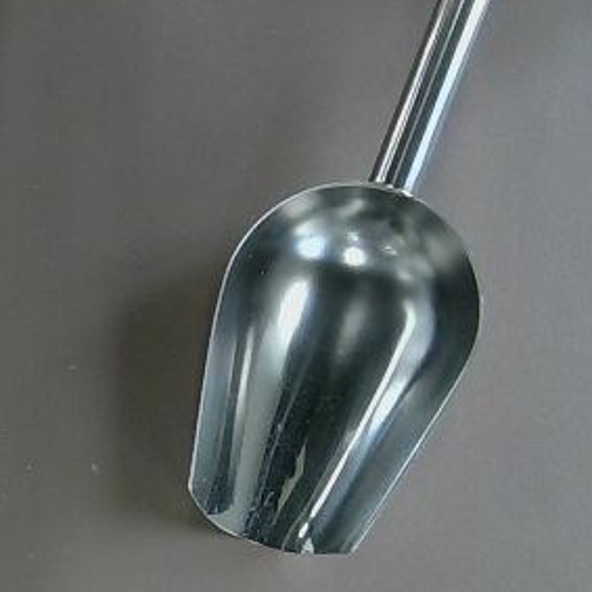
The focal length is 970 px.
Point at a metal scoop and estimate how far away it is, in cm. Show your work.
Location: (348, 312)
Endpoints: (279, 205), (477, 289)
Size in pixels = √((477 − 279)² + (289 − 205)²) = 215 px
Physical size ≈ 7.9 cm
Distance from the camera = focal length × physical size ÷ size in pixels = 970 × 7.9 ÷ 215 = 35.6 cm
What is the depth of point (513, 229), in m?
0.398
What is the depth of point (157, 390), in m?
0.397
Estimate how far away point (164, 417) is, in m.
0.396
